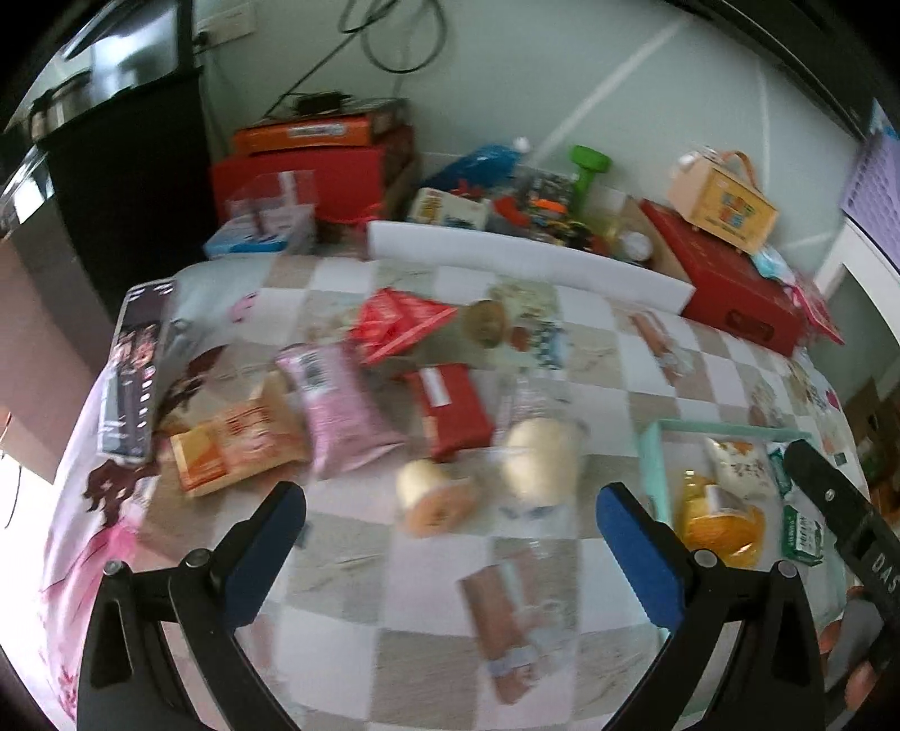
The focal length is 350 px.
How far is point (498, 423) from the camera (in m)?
0.25
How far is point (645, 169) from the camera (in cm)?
48.0
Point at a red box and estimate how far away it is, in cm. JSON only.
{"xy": [354, 179], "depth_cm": 40.4}
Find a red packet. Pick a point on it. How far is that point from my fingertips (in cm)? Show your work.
Where the fingertips would meet: at (447, 477), depth ≈ 13.1 cm
Red packet: at (454, 420), depth ≈ 22.5 cm
Ahead = object depth − fingertip depth = 22.5 − 13.1 = 9.4 cm
Right of the fingertips ≈ 0.4 cm
Down from the fingertips ≈ -1.3 cm
Total distance = √(ahead² + right² + down²) = √(9.4² + 0.4² + (-1.3)²) = 9.5 cm
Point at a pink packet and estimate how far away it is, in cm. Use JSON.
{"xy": [348, 430], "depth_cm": 20.5}
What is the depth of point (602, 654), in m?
0.16
